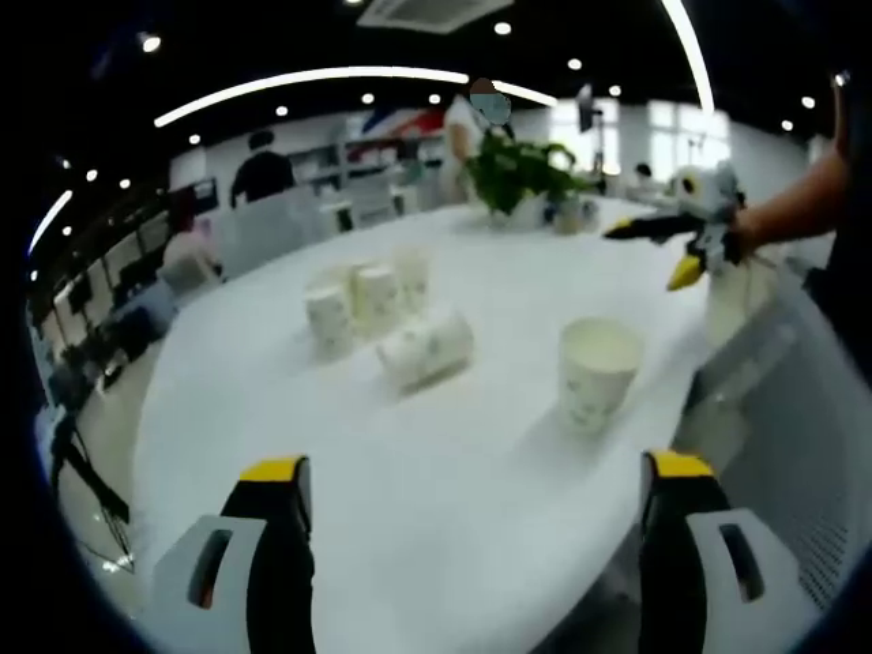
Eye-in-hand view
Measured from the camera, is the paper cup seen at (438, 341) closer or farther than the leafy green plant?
closer
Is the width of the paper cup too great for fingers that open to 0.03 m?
Yes.
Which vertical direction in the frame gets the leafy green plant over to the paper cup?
down
